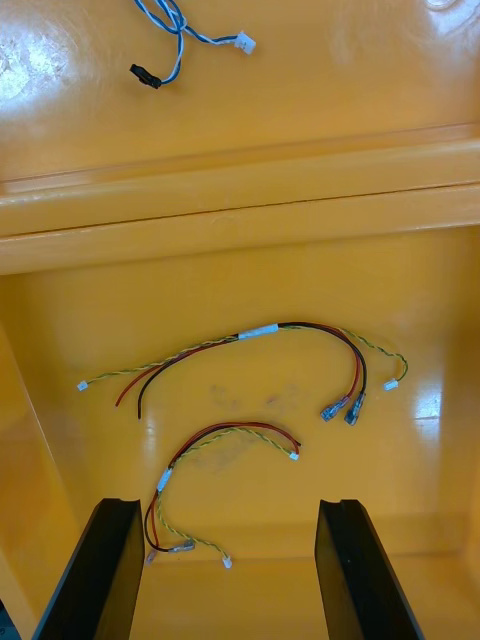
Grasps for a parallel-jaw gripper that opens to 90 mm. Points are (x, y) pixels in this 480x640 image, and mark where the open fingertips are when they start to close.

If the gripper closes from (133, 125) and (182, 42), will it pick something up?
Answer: Yes

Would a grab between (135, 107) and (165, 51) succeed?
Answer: Yes

